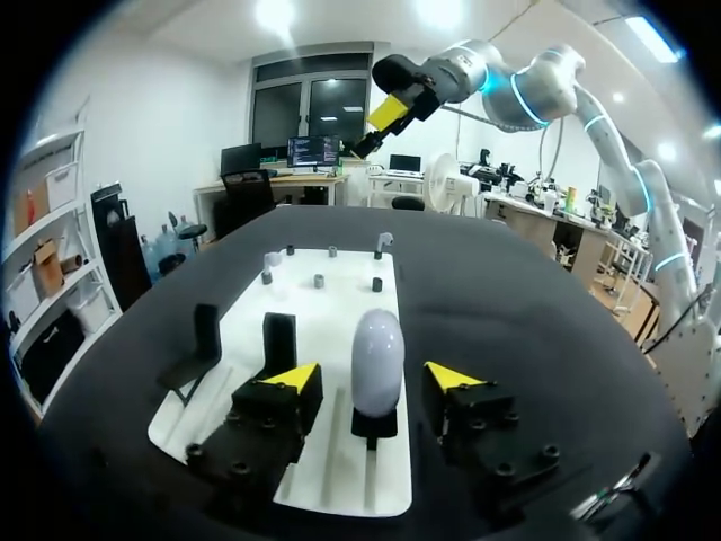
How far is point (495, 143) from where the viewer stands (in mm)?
2253

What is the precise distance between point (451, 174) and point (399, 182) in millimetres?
1061

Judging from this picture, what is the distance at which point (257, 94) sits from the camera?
229.8 cm

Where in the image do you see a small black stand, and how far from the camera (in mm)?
(374, 424), 91 mm

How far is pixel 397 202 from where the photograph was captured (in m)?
2.043

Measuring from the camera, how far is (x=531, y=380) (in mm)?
141

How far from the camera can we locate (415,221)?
1.777ft

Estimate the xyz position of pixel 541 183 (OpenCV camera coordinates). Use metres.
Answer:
(1.810, -0.984, 1.907)

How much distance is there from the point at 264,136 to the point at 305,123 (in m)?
0.636

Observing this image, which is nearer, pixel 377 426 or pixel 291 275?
pixel 377 426

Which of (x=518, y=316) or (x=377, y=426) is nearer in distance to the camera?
(x=377, y=426)

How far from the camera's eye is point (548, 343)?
0.177m

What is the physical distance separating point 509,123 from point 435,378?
0.417 meters

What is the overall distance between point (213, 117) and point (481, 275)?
3.255 metres

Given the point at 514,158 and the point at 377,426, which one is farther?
the point at 514,158

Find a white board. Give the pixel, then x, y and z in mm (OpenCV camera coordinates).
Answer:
(332, 310), at (-34, 31, 206)

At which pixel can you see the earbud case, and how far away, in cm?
(377, 358), 9.2 cm

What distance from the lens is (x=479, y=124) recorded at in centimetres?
219.2

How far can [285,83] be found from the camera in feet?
7.319

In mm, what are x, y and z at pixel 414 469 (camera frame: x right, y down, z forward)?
(22, 101, 92)
